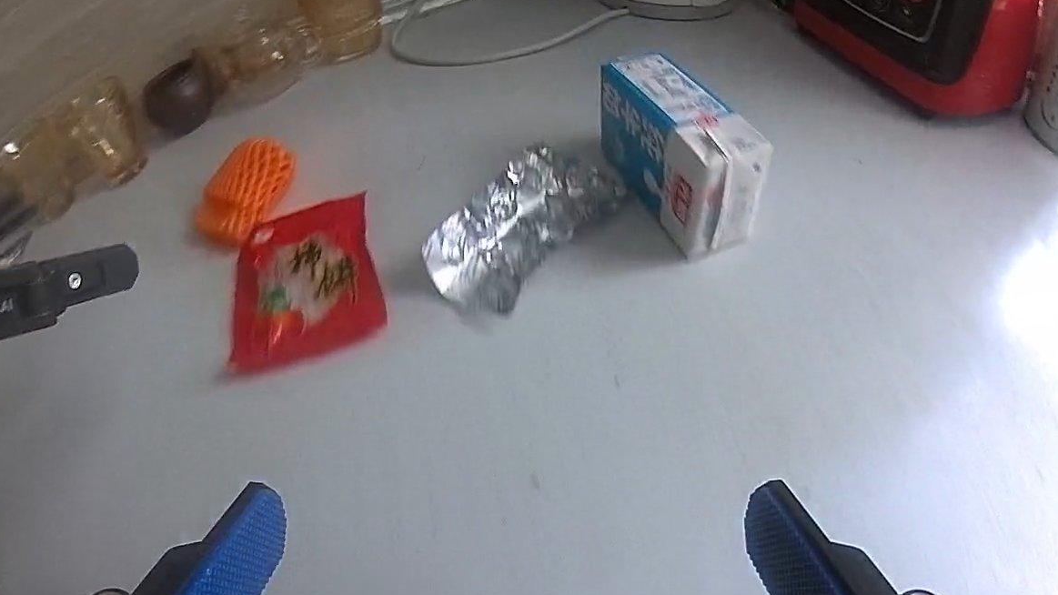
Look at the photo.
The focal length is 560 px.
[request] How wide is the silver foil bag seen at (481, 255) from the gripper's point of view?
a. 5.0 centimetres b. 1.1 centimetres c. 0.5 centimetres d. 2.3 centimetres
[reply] a. 5.0 centimetres
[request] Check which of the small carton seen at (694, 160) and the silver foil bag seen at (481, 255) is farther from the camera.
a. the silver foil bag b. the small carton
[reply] a. the silver foil bag
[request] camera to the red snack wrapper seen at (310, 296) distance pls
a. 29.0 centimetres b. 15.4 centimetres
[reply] a. 29.0 centimetres
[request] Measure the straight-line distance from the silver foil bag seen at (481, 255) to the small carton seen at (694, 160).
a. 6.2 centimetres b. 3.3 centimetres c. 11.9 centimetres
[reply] c. 11.9 centimetres
